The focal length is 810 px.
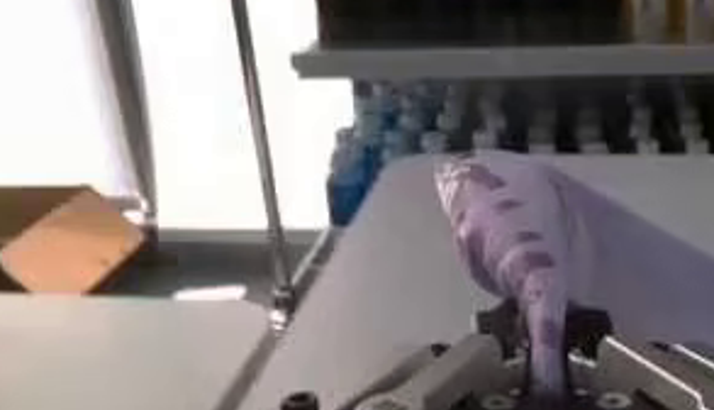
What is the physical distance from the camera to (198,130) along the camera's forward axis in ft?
6.77

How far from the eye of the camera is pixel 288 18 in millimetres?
1777

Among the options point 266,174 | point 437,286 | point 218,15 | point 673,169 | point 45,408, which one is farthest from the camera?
point 218,15

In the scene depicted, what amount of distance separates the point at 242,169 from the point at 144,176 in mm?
254

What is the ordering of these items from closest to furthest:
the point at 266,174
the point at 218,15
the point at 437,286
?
the point at 437,286 → the point at 266,174 → the point at 218,15

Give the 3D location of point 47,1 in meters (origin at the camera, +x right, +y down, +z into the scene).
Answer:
(-0.729, -0.490, 2.020)

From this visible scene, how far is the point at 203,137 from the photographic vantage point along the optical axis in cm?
206.8

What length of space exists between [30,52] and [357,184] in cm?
125.0

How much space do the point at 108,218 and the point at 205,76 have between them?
412mm

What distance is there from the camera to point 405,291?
1.400 ft

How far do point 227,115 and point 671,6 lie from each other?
125.2 centimetres

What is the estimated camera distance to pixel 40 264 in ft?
6.10

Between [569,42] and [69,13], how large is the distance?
1.40 metres

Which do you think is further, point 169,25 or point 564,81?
point 169,25

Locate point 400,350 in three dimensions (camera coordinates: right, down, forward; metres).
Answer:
(0.022, 0.066, 0.381)

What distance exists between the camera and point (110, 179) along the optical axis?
2.21 m

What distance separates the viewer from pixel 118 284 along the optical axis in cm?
213.3

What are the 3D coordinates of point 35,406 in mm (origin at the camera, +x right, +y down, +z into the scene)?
(-136, 85, 382)

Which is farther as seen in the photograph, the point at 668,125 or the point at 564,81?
the point at 564,81

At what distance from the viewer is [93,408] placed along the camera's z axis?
1.221 feet

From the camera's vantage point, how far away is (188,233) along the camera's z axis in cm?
219.0

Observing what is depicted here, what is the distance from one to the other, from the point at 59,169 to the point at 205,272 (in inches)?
18.79

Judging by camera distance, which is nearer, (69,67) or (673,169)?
(673,169)
